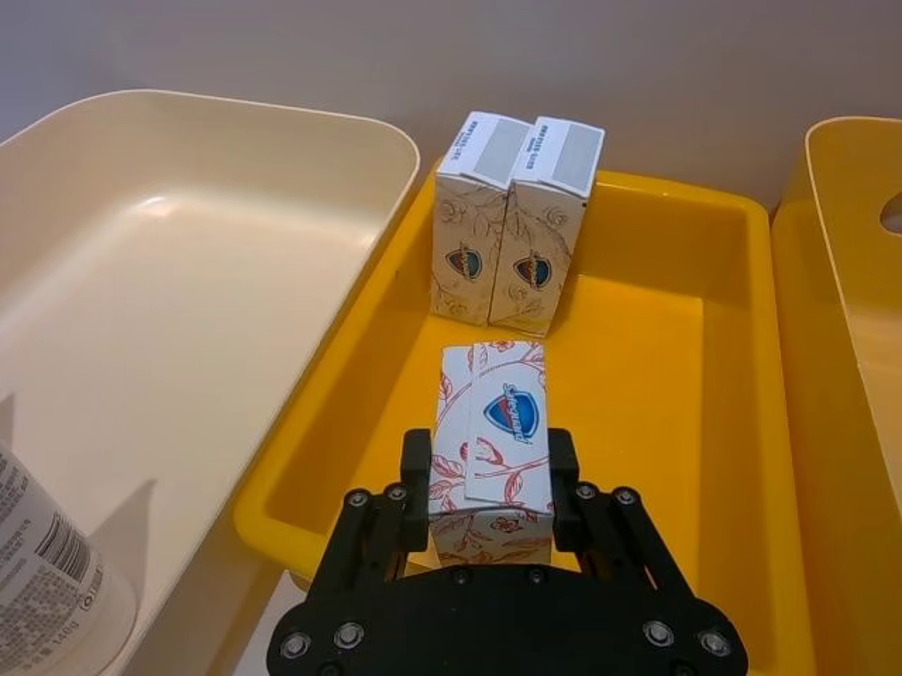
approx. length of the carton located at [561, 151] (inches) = 4.4
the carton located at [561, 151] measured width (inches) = 1.3
